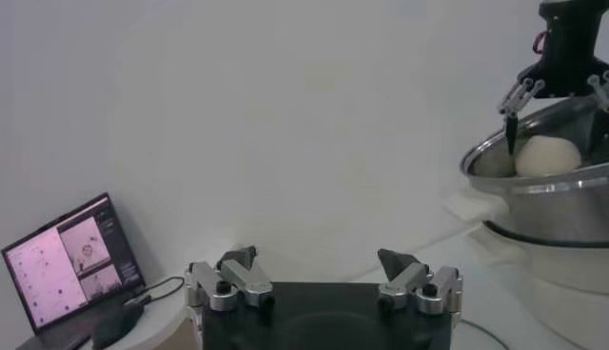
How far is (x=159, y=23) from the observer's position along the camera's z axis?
2.341 ft

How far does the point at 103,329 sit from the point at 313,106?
56.4cm

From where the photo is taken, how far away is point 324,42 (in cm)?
66.5

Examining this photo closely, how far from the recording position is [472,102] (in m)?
0.640

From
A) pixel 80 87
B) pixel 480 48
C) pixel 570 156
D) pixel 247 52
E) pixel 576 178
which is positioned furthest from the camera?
pixel 80 87

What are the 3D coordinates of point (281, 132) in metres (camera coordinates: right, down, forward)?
(-0.056, -0.100, 0.715)

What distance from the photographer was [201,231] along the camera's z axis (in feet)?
2.589

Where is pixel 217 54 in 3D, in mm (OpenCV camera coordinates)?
(-200, -275, 706)

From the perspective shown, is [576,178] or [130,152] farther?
[130,152]

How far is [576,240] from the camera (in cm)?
28.1

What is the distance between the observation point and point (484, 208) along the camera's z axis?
33.8cm

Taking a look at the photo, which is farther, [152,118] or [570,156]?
[152,118]

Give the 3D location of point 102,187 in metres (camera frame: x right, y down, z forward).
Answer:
(-0.531, 0.029, 0.810)

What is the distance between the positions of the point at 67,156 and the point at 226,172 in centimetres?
44.1

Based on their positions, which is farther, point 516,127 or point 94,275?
point 94,275

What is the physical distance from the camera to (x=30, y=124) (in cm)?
80.9

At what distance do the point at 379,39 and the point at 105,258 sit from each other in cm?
84.0

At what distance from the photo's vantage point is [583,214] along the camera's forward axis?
26.7 centimetres

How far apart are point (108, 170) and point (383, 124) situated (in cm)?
69.3

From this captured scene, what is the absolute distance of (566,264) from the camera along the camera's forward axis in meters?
0.303

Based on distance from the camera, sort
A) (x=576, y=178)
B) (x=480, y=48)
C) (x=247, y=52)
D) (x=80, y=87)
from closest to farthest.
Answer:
(x=576, y=178) → (x=480, y=48) → (x=247, y=52) → (x=80, y=87)

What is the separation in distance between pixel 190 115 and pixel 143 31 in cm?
22.0

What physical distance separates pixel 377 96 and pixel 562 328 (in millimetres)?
487
